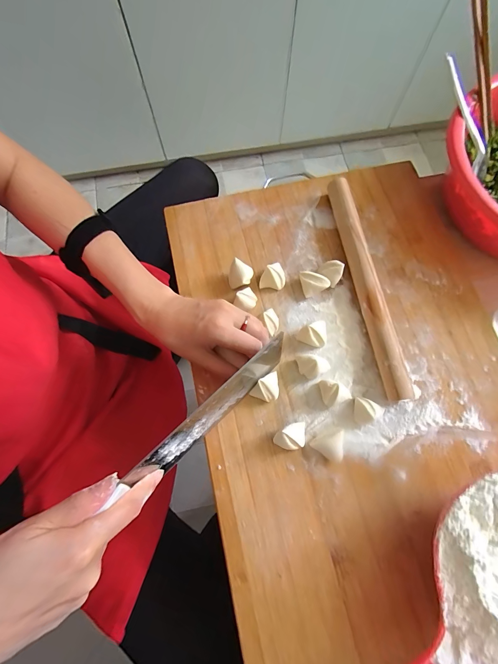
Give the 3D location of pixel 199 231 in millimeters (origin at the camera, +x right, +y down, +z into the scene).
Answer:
(-64, -130, 395)

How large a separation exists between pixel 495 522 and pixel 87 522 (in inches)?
12.31

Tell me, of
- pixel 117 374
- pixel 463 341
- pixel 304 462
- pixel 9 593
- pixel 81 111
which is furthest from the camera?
pixel 81 111

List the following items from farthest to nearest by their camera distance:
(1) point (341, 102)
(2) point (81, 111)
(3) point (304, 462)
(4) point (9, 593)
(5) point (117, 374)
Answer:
(1) point (341, 102) > (2) point (81, 111) > (5) point (117, 374) > (3) point (304, 462) > (4) point (9, 593)

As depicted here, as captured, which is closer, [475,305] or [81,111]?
[475,305]

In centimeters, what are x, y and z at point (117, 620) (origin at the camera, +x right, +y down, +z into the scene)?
(-13.8, 30.4, 32.3)

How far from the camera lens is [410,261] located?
37.5 centimetres

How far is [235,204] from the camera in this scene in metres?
0.404

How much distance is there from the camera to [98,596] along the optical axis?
32.9 centimetres

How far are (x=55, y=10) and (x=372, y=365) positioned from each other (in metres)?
1.078

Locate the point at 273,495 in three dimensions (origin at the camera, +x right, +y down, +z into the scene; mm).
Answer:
(24, 159, 298)

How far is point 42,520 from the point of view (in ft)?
0.648

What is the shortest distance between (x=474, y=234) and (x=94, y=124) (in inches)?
42.53

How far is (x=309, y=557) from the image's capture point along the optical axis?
0.930ft

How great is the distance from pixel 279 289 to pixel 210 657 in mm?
420

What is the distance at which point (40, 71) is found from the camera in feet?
2.779

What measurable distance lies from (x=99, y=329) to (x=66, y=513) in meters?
0.308

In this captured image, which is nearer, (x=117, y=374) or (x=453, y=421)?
(x=453, y=421)

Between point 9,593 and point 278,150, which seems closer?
point 9,593

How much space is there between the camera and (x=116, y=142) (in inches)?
38.95

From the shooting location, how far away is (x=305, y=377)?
32.9 centimetres

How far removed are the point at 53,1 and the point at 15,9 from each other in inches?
5.27

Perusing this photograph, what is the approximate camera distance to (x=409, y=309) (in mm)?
355
